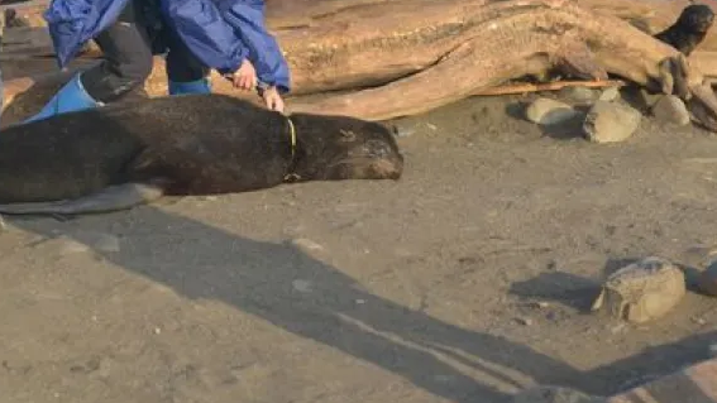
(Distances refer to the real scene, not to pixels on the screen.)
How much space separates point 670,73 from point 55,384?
5251 millimetres

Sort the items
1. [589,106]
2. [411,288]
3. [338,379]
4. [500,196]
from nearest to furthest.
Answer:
1. [338,379]
2. [411,288]
3. [500,196]
4. [589,106]

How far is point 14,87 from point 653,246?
3685 mm

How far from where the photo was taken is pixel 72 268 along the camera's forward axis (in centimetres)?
578

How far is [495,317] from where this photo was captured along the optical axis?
535 centimetres

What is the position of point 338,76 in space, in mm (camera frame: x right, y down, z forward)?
(-117, -719, 8570)

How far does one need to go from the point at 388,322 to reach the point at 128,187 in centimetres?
217

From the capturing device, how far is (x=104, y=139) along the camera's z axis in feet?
24.2

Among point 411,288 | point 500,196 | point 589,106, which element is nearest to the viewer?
point 411,288

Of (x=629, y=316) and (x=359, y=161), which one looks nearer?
(x=629, y=316)

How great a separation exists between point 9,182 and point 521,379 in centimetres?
331

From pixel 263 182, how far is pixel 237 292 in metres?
1.99

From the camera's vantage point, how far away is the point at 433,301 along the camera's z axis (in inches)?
217

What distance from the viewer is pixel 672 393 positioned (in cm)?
441

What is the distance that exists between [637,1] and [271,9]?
2.38 metres

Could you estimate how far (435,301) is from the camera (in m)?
5.51

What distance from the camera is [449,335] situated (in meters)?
5.14

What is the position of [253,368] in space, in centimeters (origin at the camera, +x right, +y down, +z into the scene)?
(-34, 54, 479)

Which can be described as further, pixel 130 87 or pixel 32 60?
pixel 32 60

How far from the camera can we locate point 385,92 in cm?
849

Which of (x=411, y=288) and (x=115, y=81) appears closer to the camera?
(x=411, y=288)

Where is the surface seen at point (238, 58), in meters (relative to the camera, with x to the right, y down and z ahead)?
(-0.58, -0.69, 7.16)

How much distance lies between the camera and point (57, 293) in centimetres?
545
